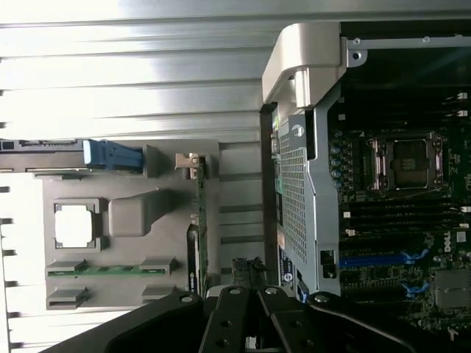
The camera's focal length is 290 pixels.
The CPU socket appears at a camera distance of 35.1 cm.
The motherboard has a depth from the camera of 35.1 cm.
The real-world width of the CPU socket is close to 8.5 cm.
